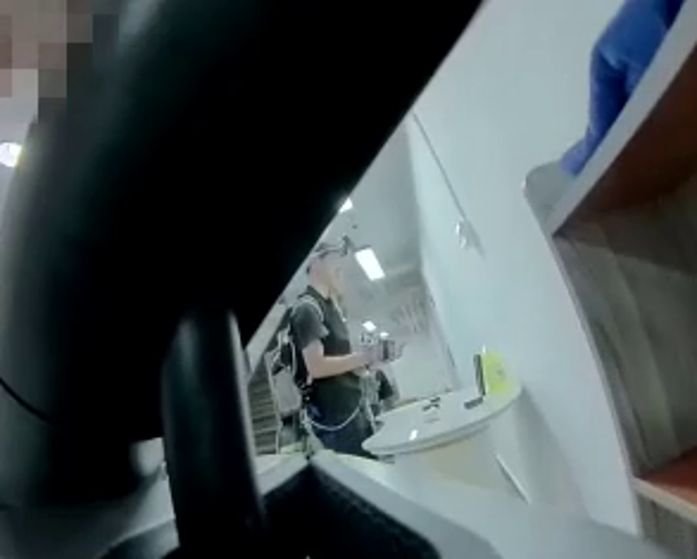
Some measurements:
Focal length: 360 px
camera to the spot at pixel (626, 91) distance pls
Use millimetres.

roughly 146 millimeters

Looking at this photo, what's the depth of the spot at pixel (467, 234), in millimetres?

roughly 1374 millimeters

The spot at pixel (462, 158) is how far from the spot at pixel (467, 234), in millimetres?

roughly 315 millimeters

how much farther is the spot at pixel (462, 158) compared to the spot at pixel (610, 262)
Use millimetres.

roughly 922 millimeters

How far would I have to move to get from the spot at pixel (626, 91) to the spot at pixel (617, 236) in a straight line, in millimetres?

roughly 153 millimeters

